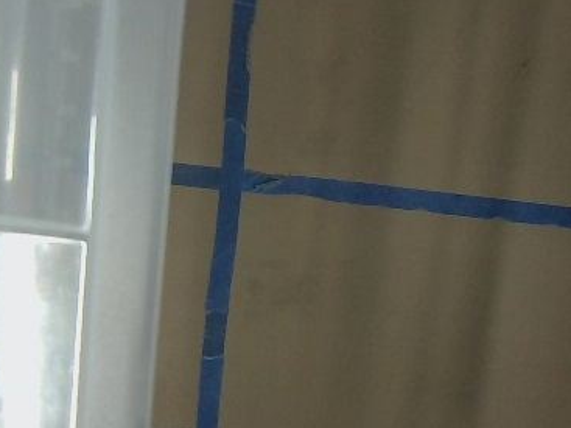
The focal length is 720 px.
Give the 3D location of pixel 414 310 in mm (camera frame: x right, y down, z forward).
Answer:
(60, 45, 334)

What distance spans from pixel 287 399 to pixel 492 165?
145 mm

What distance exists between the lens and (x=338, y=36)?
0.308 m

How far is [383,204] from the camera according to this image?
32.3 centimetres

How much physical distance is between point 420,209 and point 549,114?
71 mm

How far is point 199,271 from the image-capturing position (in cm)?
33.4

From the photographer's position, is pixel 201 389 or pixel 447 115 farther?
pixel 201 389

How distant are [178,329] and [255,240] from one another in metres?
0.055

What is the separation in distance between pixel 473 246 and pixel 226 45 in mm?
142

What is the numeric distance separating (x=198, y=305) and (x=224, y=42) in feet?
0.391

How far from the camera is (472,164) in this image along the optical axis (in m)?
0.317

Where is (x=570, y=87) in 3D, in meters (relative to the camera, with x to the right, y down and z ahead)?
(0.126, -0.056, 0.307)

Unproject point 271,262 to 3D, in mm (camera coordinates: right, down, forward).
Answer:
(-6, 22, 332)

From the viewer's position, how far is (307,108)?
0.315 metres

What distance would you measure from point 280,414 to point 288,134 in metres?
0.133

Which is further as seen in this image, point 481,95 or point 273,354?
point 273,354

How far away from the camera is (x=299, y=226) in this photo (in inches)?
12.89

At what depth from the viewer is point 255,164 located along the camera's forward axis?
1.056 ft

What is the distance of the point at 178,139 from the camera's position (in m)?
0.321

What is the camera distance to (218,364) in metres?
0.344
